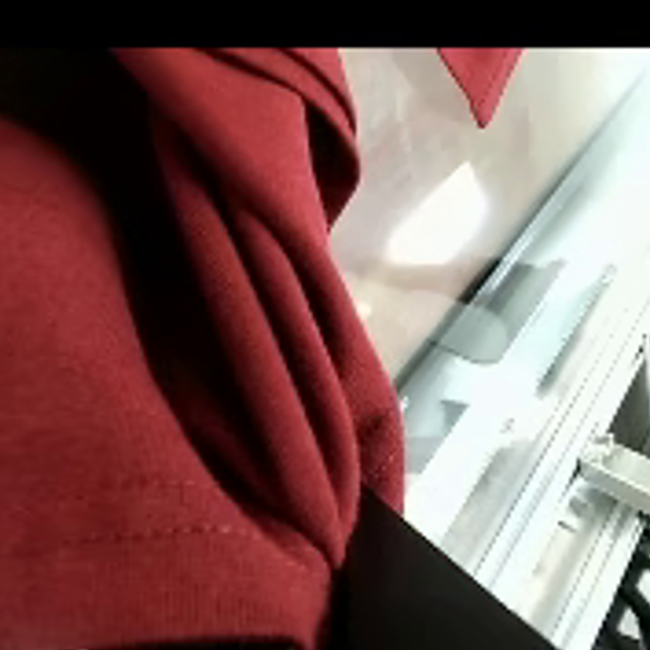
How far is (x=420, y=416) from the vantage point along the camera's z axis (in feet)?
1.421

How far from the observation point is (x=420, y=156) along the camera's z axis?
16.58 inches

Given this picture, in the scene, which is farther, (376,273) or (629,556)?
(629,556)

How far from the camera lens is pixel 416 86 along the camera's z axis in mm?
410

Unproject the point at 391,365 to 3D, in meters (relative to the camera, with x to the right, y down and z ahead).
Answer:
(0.032, 0.019, 0.424)

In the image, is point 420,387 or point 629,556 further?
point 629,556

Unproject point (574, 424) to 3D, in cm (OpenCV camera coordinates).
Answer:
(15.5, 6.1, 54.4)

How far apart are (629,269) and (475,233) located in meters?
0.201

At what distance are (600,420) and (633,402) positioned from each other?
77mm

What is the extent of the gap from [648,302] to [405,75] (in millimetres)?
312

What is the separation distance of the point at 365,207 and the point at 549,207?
0.623 ft

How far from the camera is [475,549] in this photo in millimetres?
471

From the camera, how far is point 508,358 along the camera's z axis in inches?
18.87

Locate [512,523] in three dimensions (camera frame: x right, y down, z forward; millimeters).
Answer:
(106, 112, 494)

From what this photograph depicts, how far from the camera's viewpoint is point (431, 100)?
1.385 ft

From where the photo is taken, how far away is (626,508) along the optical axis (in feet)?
2.113

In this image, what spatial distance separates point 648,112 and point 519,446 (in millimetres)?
296

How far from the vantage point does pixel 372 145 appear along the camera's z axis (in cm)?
38.9

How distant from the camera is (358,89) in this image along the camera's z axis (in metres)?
0.376

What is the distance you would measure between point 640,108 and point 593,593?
1.131ft

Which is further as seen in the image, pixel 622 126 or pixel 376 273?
pixel 622 126
